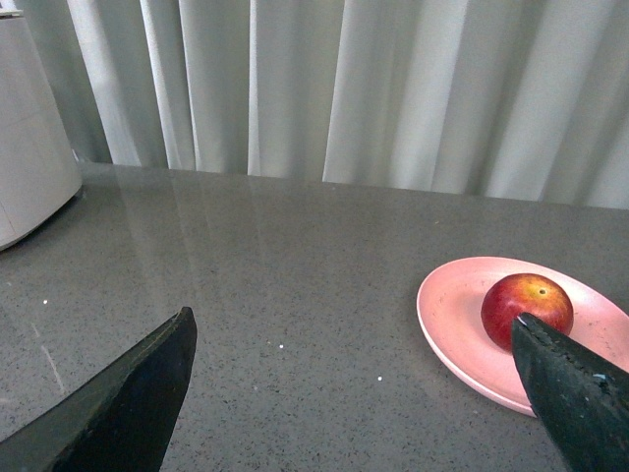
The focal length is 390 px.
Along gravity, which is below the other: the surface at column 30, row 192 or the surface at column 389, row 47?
The surface at column 30, row 192.
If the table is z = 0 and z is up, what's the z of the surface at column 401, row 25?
Approximately 27.4cm.
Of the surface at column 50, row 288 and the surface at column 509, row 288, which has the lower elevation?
The surface at column 50, row 288.
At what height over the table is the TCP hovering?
Approximately 23.1cm.
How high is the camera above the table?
Approximately 30.2cm.
